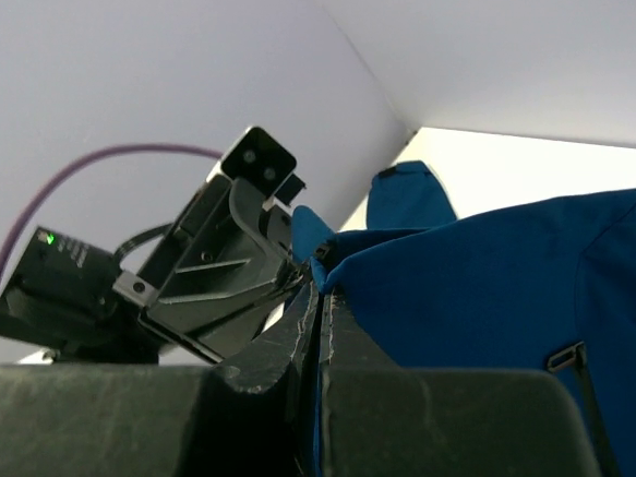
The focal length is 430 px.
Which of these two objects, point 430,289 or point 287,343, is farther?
point 430,289

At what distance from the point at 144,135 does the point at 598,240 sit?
0.625 metres

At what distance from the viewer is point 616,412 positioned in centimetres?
22.0

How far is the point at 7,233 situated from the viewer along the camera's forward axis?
61.1 cm

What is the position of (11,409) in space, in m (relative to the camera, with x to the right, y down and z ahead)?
(-0.023, 0.013, 0.033)

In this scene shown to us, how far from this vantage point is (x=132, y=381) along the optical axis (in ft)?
0.112

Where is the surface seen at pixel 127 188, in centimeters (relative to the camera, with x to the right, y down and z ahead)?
(-29.0, -7.6, 66.6)

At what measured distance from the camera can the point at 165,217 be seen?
0.705 meters

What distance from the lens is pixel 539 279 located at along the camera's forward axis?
0.634 ft

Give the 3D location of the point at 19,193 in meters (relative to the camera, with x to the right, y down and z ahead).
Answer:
(-0.408, -0.061, 0.603)

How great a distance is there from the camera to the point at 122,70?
621 millimetres

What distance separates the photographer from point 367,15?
0.670 metres

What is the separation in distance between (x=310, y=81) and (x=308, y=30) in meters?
0.083

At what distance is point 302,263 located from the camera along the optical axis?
163mm

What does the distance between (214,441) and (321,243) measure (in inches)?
5.00

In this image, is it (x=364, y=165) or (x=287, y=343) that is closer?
(x=287, y=343)

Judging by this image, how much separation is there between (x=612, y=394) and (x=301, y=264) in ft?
0.611

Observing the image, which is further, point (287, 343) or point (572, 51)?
point (572, 51)

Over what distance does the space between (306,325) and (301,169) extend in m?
0.711

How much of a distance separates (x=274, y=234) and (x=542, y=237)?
0.457 feet

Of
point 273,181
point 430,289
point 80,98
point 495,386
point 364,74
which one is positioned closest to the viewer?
point 495,386

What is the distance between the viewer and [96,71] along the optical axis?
607 mm

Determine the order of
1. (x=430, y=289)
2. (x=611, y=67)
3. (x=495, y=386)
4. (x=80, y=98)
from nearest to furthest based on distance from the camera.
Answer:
(x=495, y=386)
(x=430, y=289)
(x=611, y=67)
(x=80, y=98)
